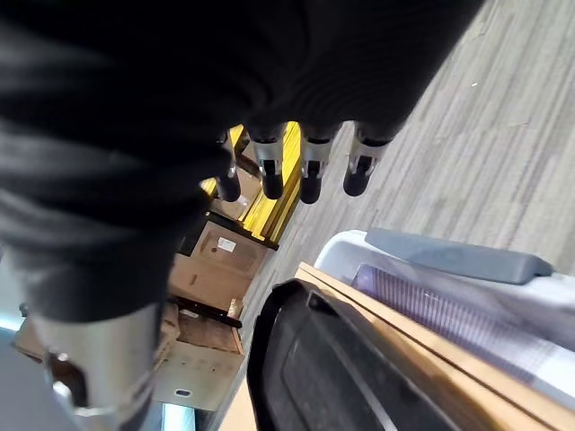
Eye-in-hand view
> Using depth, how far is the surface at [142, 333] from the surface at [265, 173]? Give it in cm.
12.7 cm
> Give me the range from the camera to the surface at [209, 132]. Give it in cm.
6.3 cm
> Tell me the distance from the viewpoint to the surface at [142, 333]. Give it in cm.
11.3 cm
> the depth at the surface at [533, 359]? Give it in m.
0.186 m
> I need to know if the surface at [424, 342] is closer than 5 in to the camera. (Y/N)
N
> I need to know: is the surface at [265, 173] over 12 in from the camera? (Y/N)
N
